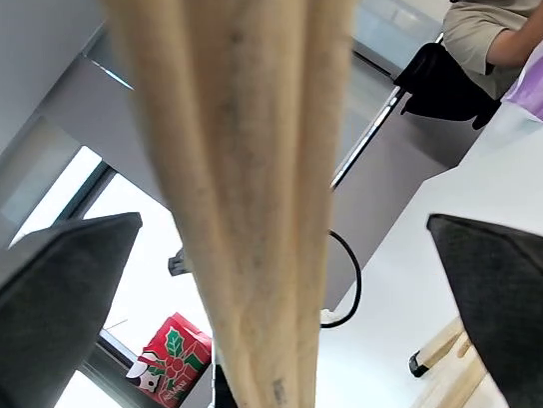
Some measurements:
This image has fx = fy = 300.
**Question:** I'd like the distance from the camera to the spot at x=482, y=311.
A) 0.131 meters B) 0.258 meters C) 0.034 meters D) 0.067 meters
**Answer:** D) 0.067 meters

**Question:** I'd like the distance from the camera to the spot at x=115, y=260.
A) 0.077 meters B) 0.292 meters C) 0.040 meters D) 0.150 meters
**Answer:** A) 0.077 meters

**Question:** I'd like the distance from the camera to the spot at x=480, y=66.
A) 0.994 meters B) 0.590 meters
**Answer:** A) 0.994 meters

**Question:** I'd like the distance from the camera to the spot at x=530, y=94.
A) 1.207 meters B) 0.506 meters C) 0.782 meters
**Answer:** B) 0.506 meters

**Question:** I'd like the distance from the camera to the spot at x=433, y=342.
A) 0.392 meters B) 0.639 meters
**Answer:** A) 0.392 meters

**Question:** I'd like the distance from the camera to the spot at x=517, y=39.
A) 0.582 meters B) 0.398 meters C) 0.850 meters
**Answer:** C) 0.850 meters

